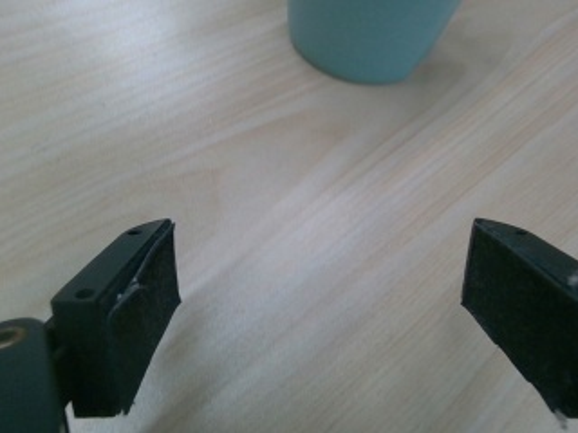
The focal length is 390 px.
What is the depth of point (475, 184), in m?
0.157
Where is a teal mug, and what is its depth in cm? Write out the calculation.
Pixel: (365, 40)
Edges: (293, 41), (434, 41)
Apparent size = 434 − 293 = 141 px
Real size ≈ 6.1 cm
Depth = focal length × real size ÷ apparent size = 390 × 6.1 ÷ 141 = 16.9 cm
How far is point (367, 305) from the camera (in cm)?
12.9
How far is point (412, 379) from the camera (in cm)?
12.0
